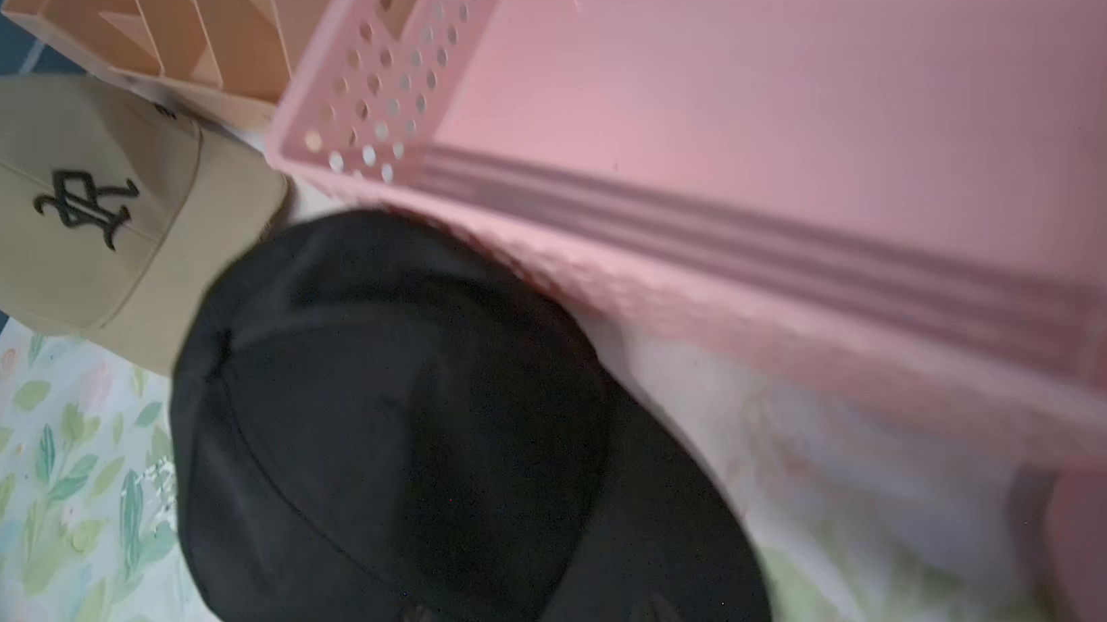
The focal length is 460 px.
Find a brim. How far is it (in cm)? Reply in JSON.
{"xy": [240, 191], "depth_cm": 32.4}
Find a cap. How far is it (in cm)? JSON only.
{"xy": [87, 204], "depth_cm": 29.1}
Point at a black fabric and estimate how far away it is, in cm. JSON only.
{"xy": [415, 447], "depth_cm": 14.0}
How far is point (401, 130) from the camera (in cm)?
27.0
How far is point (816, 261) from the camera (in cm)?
19.5
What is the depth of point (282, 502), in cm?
13.7
